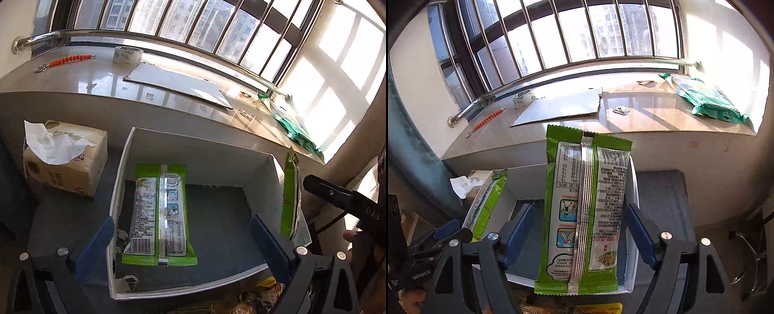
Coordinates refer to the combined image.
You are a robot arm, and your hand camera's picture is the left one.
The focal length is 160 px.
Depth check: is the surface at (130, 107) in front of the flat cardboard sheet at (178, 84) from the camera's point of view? Yes.
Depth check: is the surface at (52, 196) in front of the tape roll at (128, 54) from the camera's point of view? Yes.
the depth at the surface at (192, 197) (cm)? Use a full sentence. Measured from the camera, the surface at (192, 197) is 31.3 centimeters away.
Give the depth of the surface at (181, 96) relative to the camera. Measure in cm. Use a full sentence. The z-distance from the camera to the surface at (181, 96) is 36.0 centimeters.
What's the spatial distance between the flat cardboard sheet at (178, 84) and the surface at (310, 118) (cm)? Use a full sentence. Between the flat cardboard sheet at (178, 84) and the surface at (310, 118), the distance is 65.2 centimeters.
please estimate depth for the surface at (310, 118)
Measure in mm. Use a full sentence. The distance between the lens and the surface at (310, 118) is 635 millimeters.
